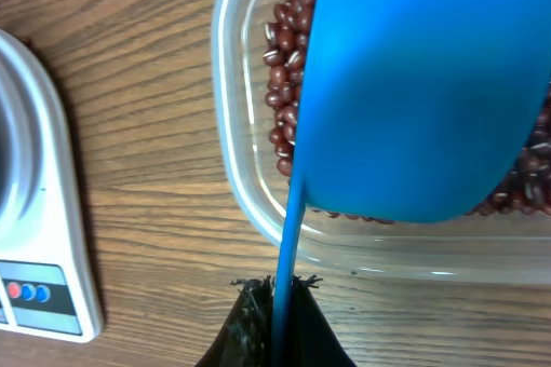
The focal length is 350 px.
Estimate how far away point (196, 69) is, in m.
0.199
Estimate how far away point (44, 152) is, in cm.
21.3
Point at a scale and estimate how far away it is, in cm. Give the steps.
Position in the image: (18, 284)
Edge pixels: (22, 44), (22, 332)
Apparent size = 332 - 44 = 288 px
Actual size ≈ 20.6 cm
Distance = focal length · actual size / apparent size = 350 · 20.6 / 288 = 25.0 cm
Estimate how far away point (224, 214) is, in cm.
20.6
